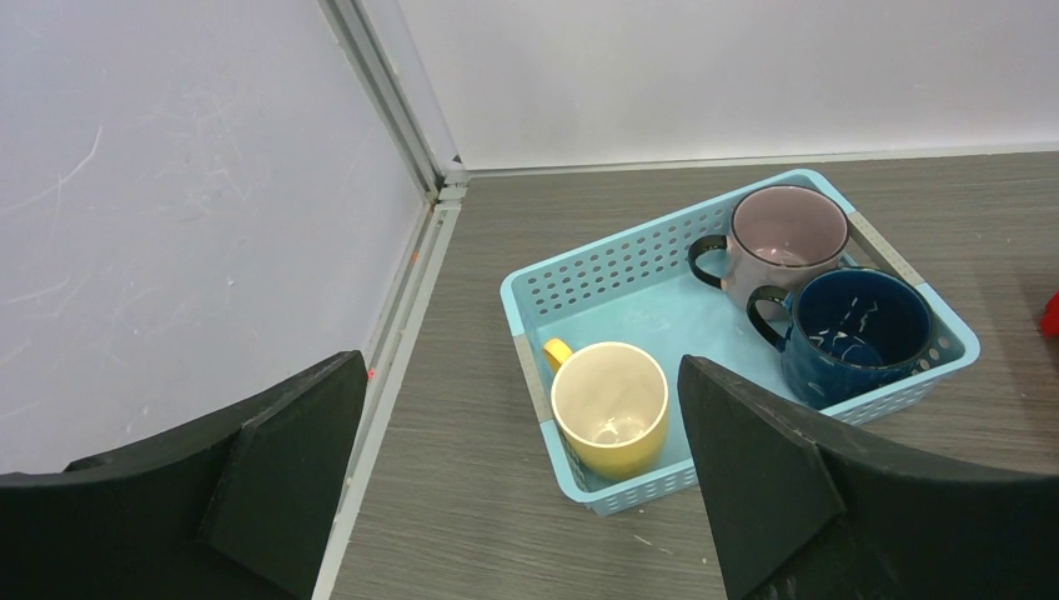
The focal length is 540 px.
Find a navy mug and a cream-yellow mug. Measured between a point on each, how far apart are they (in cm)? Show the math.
Navy mug: at (854, 343), depth ~ 44.0 cm
Cream-yellow mug: at (608, 386), depth ~ 41.7 cm
Gap across the image ~ 20.8 cm
Depth gap = 44.0 - 41.7 = 2.3 cm
Straight-line distance = sqrt(gap across the image**2 + depth gap**2) = sqrt(20.8**2 + 2.3**2) = 20.9 cm
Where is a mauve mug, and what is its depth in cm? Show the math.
Location: (784, 240)
Opposite edges: (742, 199), (796, 289)
Apparent span = sqrt((796 - 742)**2 + (289 - 199)**2) = 105 px
True span ~ 8.9 cm
Depth = focal length * true span / apparent span = 540 * 8.9 / 105 = 45.8 cm
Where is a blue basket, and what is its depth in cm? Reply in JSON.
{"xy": [616, 293], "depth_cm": 52.7}
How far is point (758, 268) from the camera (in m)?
0.426
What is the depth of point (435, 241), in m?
0.664
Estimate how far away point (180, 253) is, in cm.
39.9
